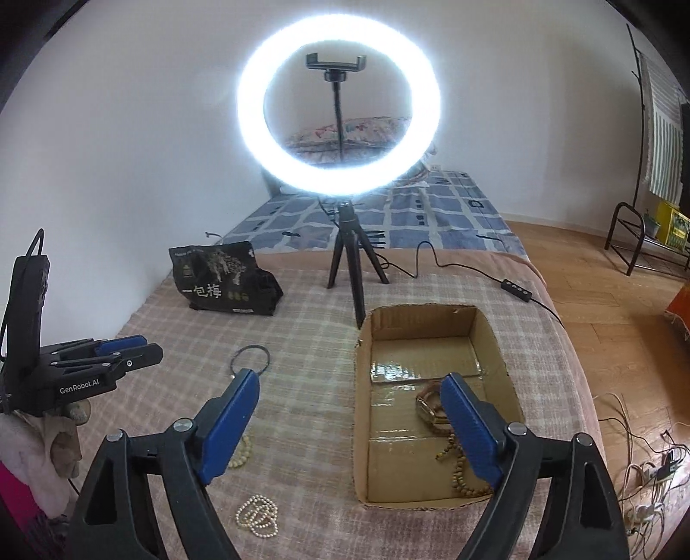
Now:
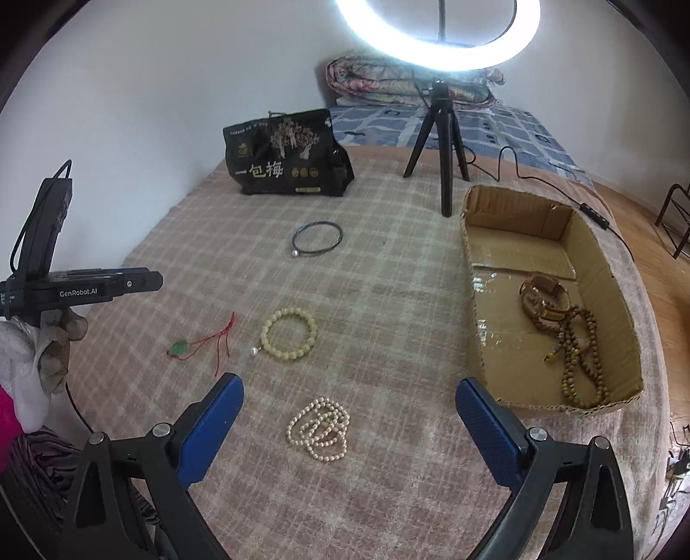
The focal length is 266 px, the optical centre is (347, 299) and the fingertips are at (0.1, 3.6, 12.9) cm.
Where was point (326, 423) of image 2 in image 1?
[262, 512]
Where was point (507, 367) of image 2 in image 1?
[398, 470]
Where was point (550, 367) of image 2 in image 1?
[441, 464]
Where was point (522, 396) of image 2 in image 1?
[413, 493]
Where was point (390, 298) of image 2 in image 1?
[304, 417]
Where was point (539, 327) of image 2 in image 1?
[434, 431]
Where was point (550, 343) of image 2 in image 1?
[443, 444]
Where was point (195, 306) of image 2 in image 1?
[160, 419]
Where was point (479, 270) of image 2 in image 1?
[380, 386]
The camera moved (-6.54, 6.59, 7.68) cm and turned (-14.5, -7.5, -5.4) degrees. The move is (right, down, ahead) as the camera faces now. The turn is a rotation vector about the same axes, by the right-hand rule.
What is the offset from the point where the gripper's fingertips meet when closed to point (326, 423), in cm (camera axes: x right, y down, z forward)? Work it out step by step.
Same point in image 1: (262, 512)
Lens distortion: too large to triangulate
Estimated depth ≈ 20.2 cm
Right of the camera ≈ -1.7 cm
Down from the camera ≈ 10.2 cm
From the fingertips = (right, down, depth) - fingertips = (-1.7, 10.2, 20.2) - (0.1, 3.6, 12.9) = (-1.8, 6.6, 7.3) cm
Would the fingertips close on that exact spot? no
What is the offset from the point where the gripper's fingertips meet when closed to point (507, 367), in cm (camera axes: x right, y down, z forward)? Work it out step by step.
Same point in image 1: (398, 470)
Lens distortion: too large to triangulate
Estimated depth ≈ 19.9 cm
Right of the camera ≈ 14.2 cm
Down from the camera ≈ 6.0 cm
From the fingertips = (right, down, depth) - fingertips = (14.2, 6.0, 19.9) - (0.1, 3.6, 12.9) = (14.1, 2.4, 7.0) cm
Would the fingertips close on that exact spot? no
